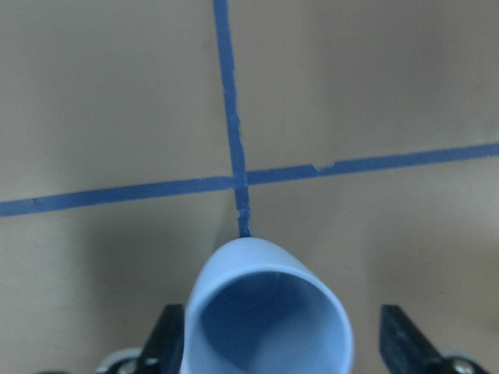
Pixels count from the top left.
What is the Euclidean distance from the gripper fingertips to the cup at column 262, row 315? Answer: 10.1 centimetres.
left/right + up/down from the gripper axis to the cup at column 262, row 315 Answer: Left 0.6 centimetres, then down 4.3 centimetres.
